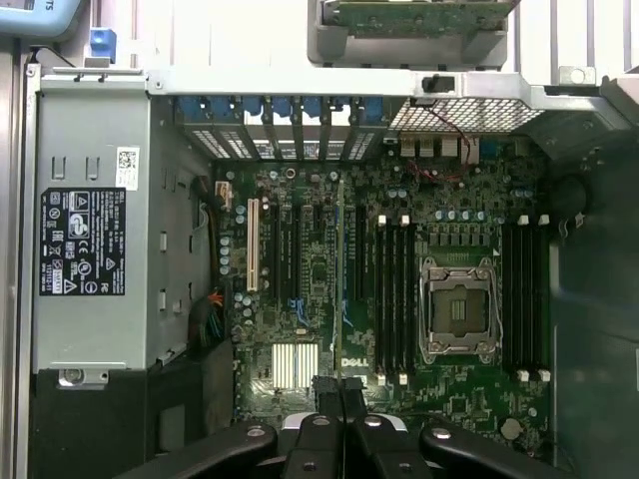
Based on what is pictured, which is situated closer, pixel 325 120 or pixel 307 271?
pixel 325 120

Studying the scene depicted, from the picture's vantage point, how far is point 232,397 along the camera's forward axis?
34.5 centimetres

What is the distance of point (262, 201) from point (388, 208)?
0.400 ft

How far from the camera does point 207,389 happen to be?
0.272 meters

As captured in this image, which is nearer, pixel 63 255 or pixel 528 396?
pixel 63 255

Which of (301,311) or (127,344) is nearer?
(127,344)

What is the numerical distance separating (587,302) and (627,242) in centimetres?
7.0

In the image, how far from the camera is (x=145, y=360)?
0.231 metres

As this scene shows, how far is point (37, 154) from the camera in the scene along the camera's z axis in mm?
231

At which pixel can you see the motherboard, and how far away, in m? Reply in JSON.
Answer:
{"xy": [320, 289], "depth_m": 0.379}

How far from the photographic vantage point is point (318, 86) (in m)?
0.232

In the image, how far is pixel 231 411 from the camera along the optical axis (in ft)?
1.122

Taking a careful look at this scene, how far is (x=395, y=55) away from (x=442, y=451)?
40.0cm

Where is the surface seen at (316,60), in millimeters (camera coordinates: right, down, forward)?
(-3, -189, 401)

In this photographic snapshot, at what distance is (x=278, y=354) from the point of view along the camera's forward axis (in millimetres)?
370

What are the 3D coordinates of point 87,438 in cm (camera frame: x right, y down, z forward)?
(-13.5, 11.4, 22.7)

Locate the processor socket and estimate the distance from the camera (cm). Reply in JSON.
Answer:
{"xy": [459, 311], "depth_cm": 37.8}

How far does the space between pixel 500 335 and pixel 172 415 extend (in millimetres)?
298

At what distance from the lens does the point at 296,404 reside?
0.375 meters
